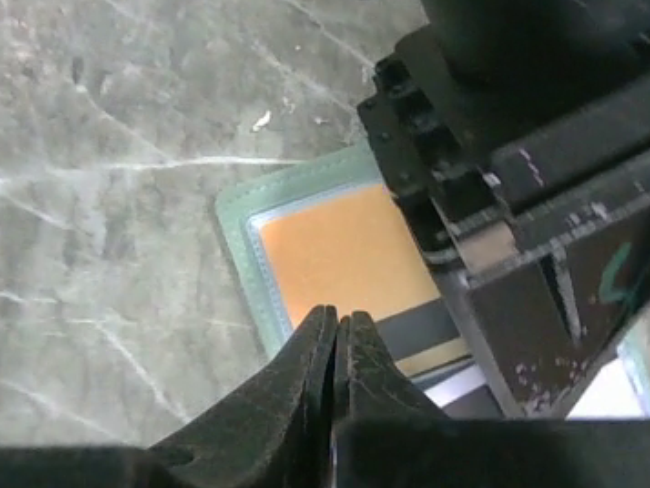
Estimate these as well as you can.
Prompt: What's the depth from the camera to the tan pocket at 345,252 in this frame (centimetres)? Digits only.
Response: 20.0

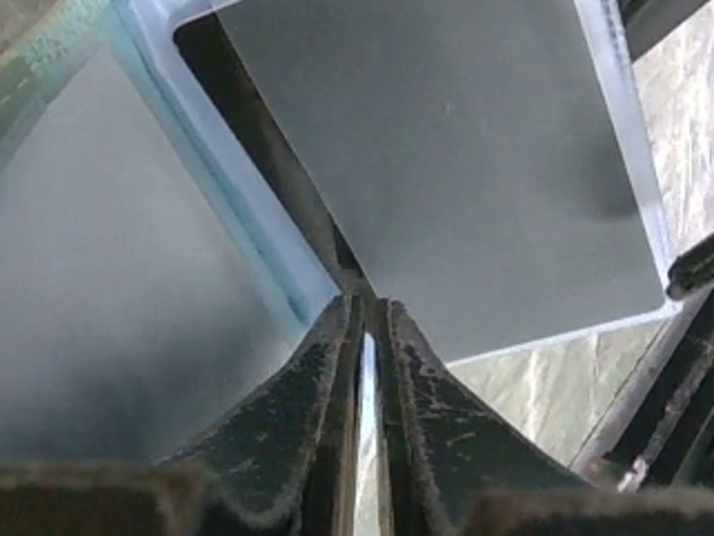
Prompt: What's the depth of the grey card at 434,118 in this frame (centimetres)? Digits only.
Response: 12.8

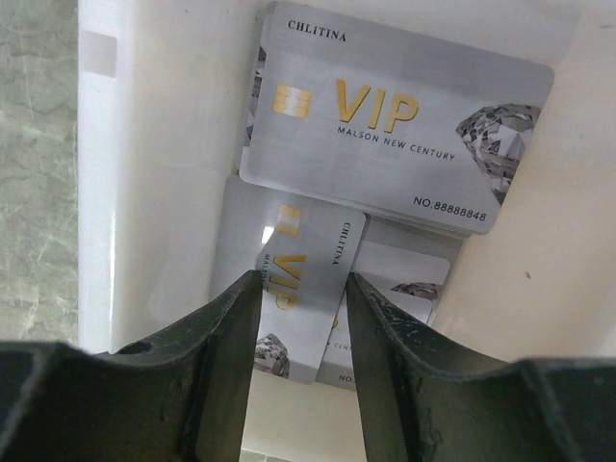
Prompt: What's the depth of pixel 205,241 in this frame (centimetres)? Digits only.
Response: 15.6

